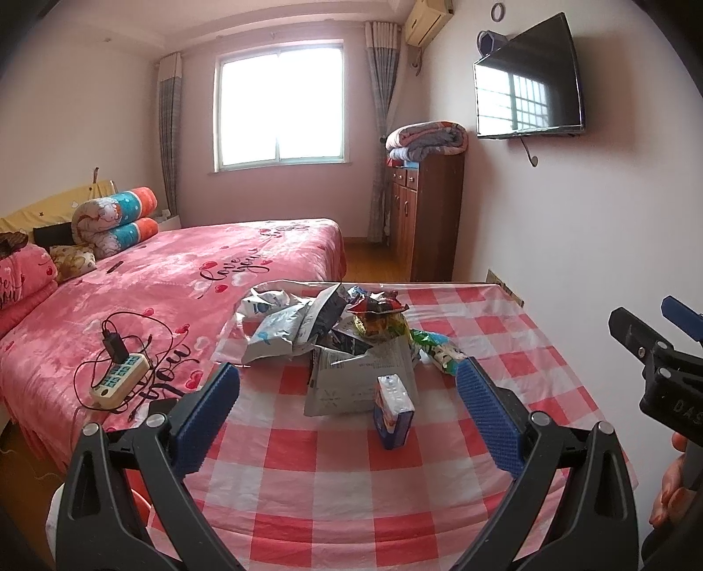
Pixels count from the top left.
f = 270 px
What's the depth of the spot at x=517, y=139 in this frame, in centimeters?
87.7 cm from the camera.
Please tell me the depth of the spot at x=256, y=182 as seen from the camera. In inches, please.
It's about 100.8 in away.
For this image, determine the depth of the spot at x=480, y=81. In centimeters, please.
The camera is 92.6 cm from the spot at x=480, y=81.
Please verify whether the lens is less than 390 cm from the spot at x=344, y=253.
yes
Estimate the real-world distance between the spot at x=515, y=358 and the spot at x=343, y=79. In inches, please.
Close to 109.9 in.
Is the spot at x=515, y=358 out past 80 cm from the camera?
no
